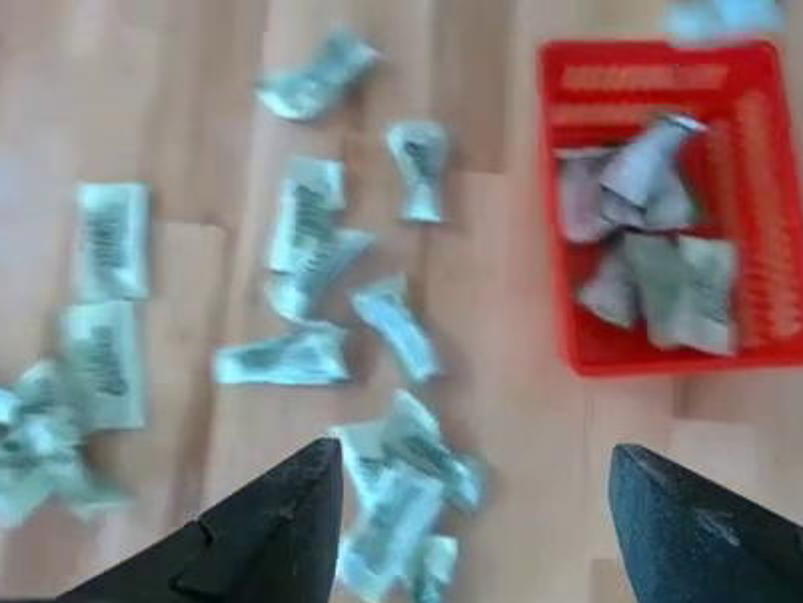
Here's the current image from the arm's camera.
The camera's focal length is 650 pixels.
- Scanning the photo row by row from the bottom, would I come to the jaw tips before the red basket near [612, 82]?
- Yes
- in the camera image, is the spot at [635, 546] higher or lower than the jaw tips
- Lower
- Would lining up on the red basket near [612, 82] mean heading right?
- Yes
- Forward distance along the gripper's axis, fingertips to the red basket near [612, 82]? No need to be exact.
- 24 cm
